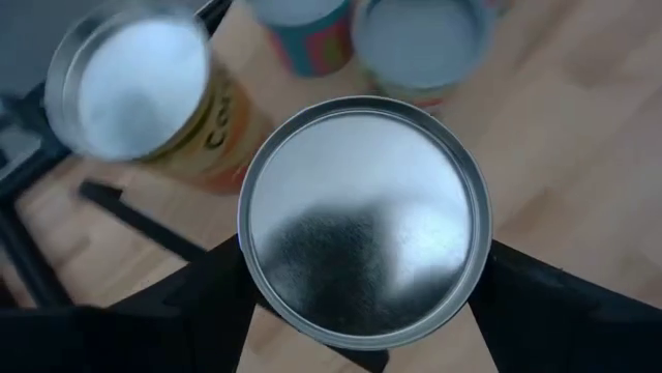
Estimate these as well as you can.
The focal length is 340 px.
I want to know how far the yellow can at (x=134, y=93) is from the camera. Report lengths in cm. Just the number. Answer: 13.5
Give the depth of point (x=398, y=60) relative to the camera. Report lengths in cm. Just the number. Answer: 16.4
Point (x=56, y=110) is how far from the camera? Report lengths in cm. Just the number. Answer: 14.0
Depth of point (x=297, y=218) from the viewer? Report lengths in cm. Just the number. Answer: 8.8
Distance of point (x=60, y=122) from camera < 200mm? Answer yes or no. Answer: Yes.
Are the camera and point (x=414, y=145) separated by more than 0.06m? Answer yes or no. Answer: Yes.
